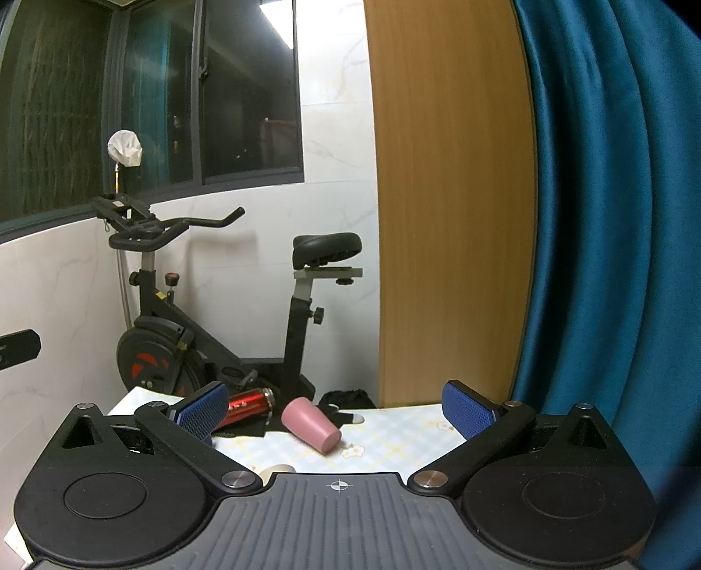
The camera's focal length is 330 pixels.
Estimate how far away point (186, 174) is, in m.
1.242
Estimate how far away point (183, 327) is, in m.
1.037
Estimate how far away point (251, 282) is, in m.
1.250
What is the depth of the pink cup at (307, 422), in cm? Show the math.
Actual size: about 11.8 cm
Endpoints: (288, 403), (334, 449)
Size in pixels = sqrt((334 - 288)^2 + (449 - 403)^2) = 65 px
Distance from the camera = focal length * actual size / size in pixels = 330 * 11.8 / 65 = 59.9 cm
